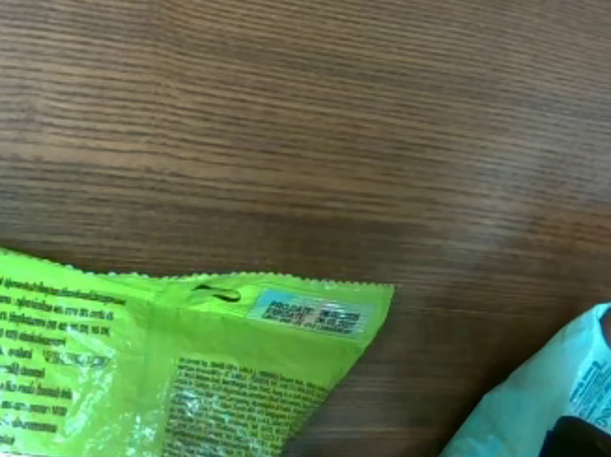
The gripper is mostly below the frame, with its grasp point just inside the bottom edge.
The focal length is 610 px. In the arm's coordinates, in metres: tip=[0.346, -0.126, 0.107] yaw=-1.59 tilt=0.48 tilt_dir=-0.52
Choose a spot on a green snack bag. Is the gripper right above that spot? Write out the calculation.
Green snack bag: at (126, 387)
Going straight down, the gripper lands at: (165, 337)
Error right in the picture ≈ -0.012 m
Error up in the picture ≈ -0.014 m
Picture right, in the arm's axes = (cos(yaw), sin(yaw)) = (cos(-1.59), sin(-1.59)) = (-0.019, -1.000)
Picture up, in the arm's axes = (-sin(yaw), cos(yaw)) = (1.000, -0.019)
Move = error right · picture right + error up · picture up = -0.012 · (-0.019, -1.000) + (-0.014) · (1.000, -0.019) = (-0.014, 0.012) m
New position = tip + move = (0.346, -0.126) + (-0.014, 0.012) = (0.332, -0.114) m
Length of the move = √((-0.014)² + 0.012²) = 0.018 m
Lined up (within 0.02 m)? 0.018 < 0.02, so yes
